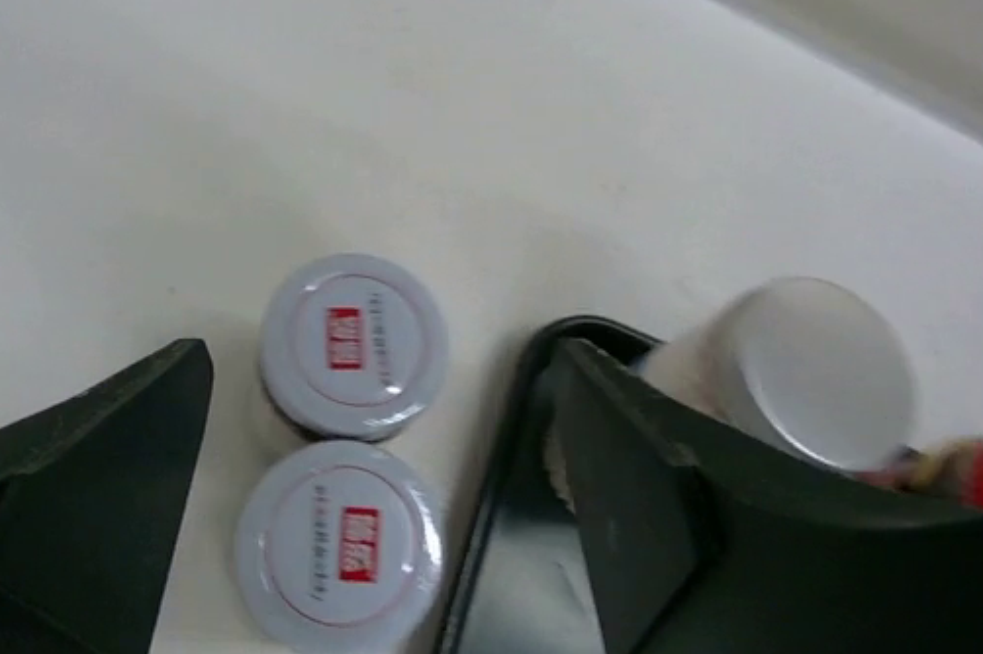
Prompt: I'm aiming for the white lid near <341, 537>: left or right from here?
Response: Left, no doubt.

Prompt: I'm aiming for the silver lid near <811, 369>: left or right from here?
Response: Right, no doubt.

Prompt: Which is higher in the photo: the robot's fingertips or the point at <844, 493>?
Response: In the photo, the robot's fingertips appear higher than the point at <844, 493>.

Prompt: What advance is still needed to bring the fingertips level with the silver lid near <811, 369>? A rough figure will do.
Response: 3 cm.

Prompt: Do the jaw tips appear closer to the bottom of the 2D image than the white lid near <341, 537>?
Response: No.

